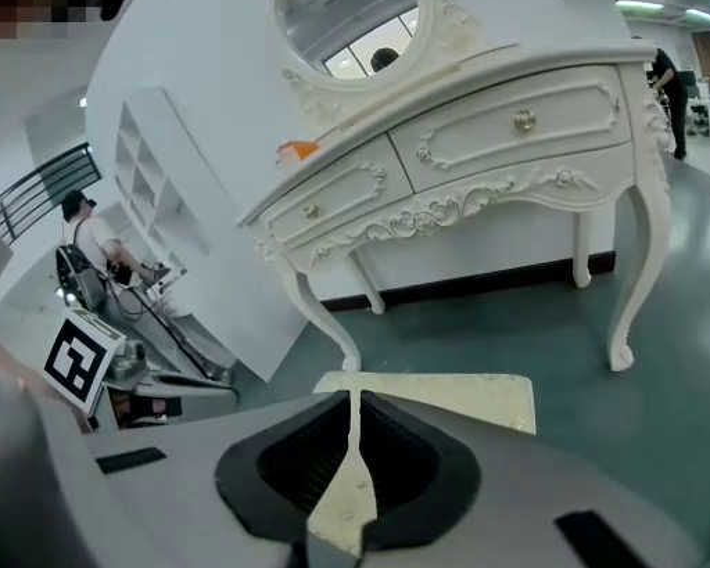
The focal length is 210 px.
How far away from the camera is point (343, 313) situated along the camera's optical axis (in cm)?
132.3

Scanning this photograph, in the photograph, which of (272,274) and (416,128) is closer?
(416,128)

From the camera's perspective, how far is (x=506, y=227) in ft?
2.219

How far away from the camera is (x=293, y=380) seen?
1.044 meters

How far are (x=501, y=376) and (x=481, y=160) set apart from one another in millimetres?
316

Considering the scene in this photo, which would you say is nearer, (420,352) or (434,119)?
(434,119)

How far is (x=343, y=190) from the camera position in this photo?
395mm

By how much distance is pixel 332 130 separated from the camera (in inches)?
22.11

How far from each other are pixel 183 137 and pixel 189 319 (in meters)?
1.039

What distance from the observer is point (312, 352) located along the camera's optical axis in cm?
115.4

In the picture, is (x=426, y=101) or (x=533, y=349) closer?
(x=426, y=101)

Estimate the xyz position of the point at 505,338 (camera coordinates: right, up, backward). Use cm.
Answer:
(54.9, -20.0, -65.7)

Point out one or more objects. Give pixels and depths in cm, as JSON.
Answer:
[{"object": "table", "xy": [465, 161], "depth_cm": 28.5}, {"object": "stool", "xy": [465, 395], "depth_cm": 22.5}]

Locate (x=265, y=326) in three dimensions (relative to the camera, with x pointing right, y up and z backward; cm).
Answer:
(-53.9, -25.5, -119.4)

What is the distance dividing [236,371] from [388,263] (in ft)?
4.295

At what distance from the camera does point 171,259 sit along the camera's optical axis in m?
1.412

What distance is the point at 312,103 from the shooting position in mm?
603

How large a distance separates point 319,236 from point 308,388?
799mm
